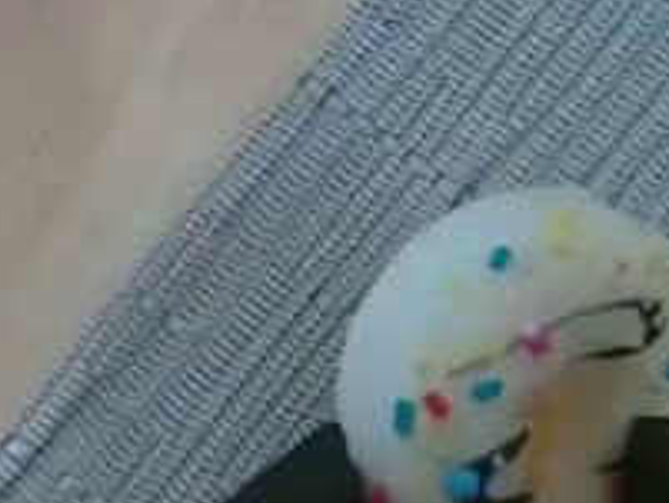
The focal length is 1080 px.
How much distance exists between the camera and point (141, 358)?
0.13 metres

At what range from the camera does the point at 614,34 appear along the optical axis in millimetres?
127

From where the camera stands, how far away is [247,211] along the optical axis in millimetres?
129

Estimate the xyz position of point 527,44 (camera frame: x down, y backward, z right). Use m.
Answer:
(-0.024, -0.128, 0.023)

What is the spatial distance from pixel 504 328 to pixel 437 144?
0.110ft

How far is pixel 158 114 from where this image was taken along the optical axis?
0.431ft

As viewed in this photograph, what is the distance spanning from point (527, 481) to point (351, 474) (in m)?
0.02

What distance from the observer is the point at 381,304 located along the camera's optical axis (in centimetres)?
10.6

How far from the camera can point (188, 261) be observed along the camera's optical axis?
129mm

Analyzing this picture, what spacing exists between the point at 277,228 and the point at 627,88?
0.04m

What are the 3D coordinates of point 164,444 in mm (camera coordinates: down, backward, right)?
(23, -127, -20)

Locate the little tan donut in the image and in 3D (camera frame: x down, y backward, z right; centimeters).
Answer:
(524, 398), at (1.4, -10.0, 1.8)

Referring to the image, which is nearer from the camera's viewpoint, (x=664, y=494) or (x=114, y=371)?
(x=664, y=494)

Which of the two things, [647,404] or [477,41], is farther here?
[477,41]

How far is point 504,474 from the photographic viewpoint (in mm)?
99

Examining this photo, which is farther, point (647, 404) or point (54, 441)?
point (54, 441)

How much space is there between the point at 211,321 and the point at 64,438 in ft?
0.07

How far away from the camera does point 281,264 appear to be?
0.13 metres
